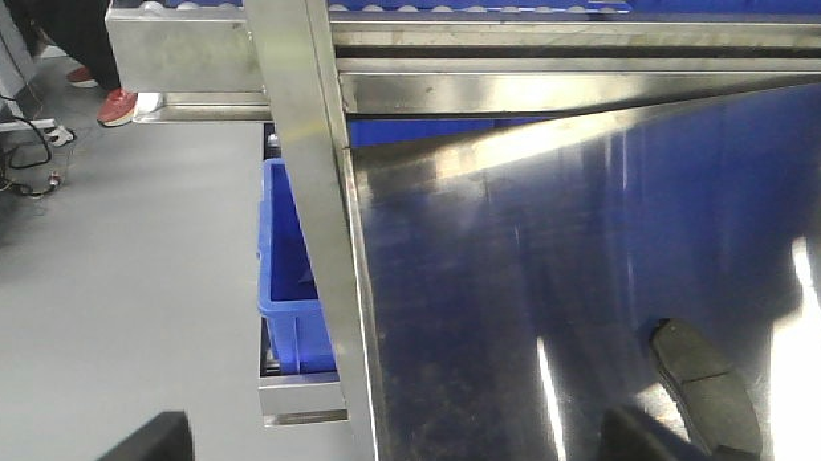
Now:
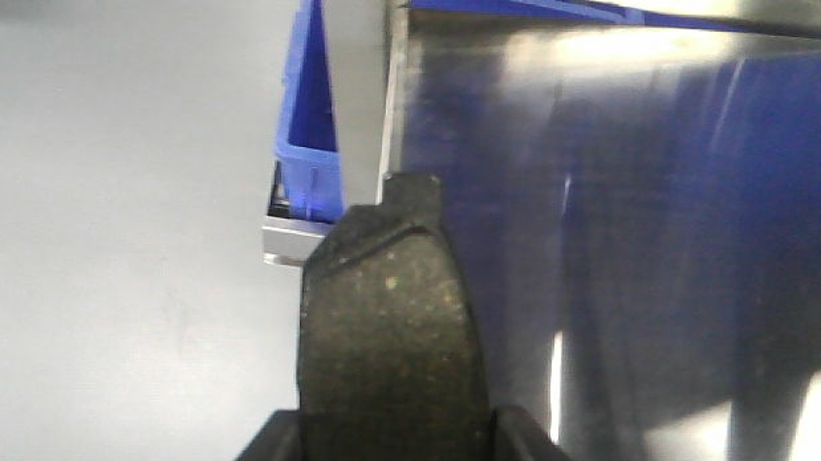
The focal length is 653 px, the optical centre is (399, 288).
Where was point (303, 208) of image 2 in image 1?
[293, 363]
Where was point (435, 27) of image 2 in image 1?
[374, 156]
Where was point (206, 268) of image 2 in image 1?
[207, 460]
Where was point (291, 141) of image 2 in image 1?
[272, 298]
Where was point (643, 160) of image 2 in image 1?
[562, 208]
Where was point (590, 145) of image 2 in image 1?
[517, 206]
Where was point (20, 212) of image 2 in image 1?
[19, 447]
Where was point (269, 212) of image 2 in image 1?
[262, 375]
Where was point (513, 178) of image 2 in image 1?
[462, 240]
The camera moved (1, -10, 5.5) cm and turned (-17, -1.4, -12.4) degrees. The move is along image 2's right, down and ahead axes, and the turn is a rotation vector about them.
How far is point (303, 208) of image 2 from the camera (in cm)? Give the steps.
Same point in image 1: (293, 363)
Lens distortion: small
Corrected for the turn = (293, 363) rotated by (17, 1.4, 12.4) degrees = (315, 146)
Parallax in y = 146 − 208 = -62 px
Pixels from centre = 146 − 288 = -142 px
Depth = (focal length × move down − pixels from centre × move ahead) / parallax = (653 × (-10) − (-142) × 5.5) / (-62) = (-6530 − (-781)) / (-62) = -5749 / (-62) = 92.7 cm
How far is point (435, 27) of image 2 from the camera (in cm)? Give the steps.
Same point in image 1: (374, 156)
Lens distortion: small
Corrected for the turn = (374, 156) rotated by (17, 1.4, 12.4) degrees = (443, -65)
Parallax in y = -65 − 27 = -92 px
Pixels from centre = -65 − 288 = -353 px
Depth = (focal length × move down − pixels from centre × move ahead) / parallax = (653 × (-10) − (-353) × 5.5) / (-92) = (-6530 − (-1941.5)) / (-92) = -4588.5 / (-92) = 49.9 cm
